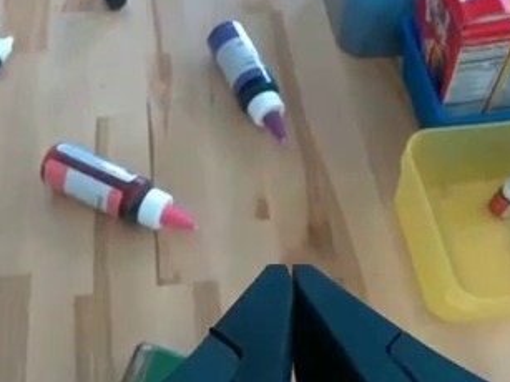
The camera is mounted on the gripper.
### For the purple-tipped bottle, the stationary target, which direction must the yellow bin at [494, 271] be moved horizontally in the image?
left

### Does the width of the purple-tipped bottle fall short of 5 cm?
yep

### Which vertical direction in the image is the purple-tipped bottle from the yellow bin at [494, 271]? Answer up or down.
up

